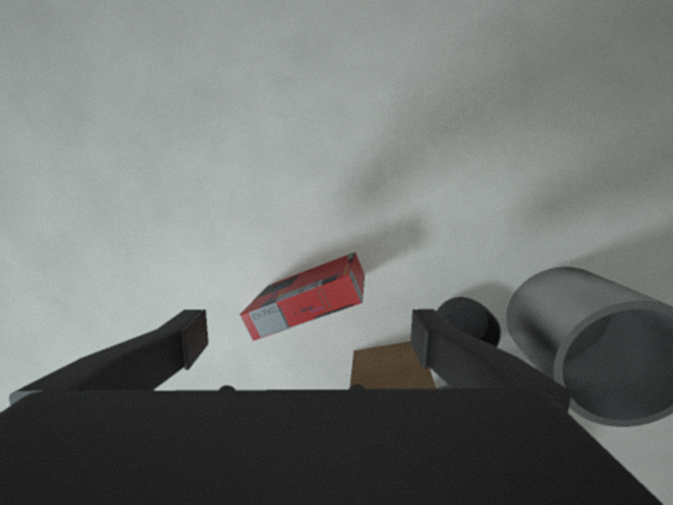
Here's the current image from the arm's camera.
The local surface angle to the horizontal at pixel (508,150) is 0°.
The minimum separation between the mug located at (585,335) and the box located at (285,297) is 4.3 inches.
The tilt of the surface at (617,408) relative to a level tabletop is 90°.
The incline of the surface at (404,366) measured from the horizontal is 90°.
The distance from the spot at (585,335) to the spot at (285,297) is 8.7 inches.
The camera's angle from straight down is 15°.
